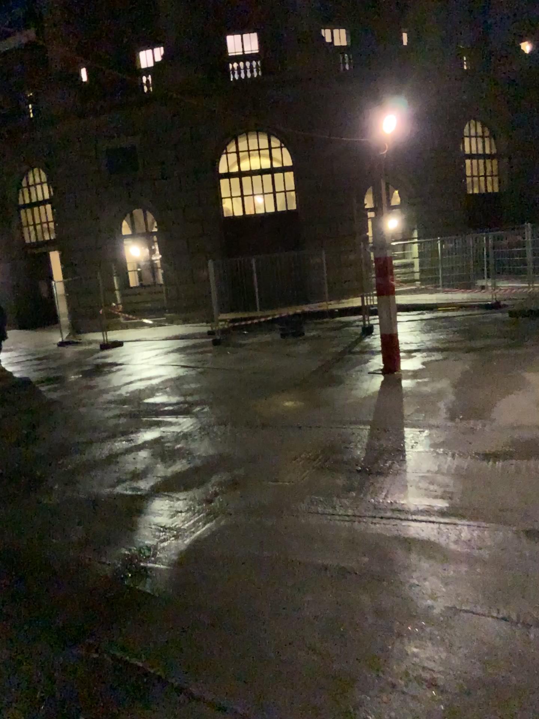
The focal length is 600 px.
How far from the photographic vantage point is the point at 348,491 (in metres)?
3.73

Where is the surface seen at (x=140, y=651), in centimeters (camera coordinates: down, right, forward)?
(114, -49, 228)

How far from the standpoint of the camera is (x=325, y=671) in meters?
2.05

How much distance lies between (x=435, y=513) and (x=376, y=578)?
2.56 ft

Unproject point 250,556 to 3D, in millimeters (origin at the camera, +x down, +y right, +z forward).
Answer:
(1021, -92, 2992)

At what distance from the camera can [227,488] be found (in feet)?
13.1

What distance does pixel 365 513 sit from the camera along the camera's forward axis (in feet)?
11.1

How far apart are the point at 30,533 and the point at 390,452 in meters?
2.46

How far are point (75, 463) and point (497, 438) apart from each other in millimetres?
3225

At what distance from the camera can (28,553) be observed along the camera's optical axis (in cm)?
313

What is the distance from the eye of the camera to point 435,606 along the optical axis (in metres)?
2.39

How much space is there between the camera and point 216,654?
7.23 feet

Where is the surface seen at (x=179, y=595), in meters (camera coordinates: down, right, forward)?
(1.08, -0.39, 2.64)

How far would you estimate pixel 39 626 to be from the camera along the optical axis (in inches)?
99.3

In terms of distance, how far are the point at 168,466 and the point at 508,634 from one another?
2869 millimetres

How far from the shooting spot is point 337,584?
8.64ft
